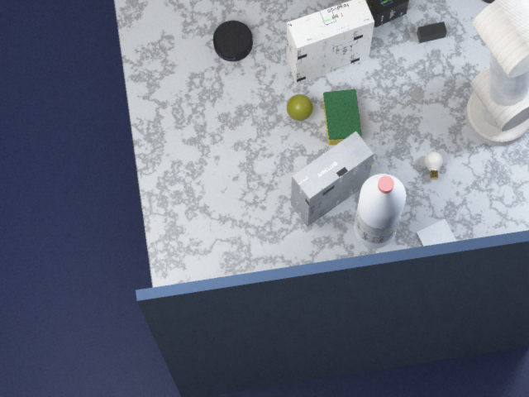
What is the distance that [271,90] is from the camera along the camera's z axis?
115.41 inches

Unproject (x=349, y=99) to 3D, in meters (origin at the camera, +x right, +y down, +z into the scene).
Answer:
(0.179, -0.208, 2.881)

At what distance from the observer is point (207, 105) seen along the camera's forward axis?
9.591 feet

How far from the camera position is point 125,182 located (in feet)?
12.37

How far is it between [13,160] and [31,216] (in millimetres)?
173

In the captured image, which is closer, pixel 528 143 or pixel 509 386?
pixel 528 143

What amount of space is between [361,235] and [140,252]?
107.8 centimetres

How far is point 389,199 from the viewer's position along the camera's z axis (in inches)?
101.32

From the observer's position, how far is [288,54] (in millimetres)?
2897

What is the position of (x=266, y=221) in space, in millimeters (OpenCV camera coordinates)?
(4, 47, 2848)

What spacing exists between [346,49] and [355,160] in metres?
0.29

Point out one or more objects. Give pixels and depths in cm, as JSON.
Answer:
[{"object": "can", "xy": [232, 40], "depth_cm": 292.8}, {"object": "bottle", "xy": [379, 210], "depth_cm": 259.3}]

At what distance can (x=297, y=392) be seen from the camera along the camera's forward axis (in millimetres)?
3598

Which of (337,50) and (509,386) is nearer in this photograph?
(337,50)

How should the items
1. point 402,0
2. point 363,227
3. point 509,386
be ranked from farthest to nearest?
point 509,386 → point 402,0 → point 363,227

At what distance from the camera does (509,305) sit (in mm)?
3032

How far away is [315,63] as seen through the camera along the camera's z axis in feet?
9.38

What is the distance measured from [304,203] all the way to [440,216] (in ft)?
1.04
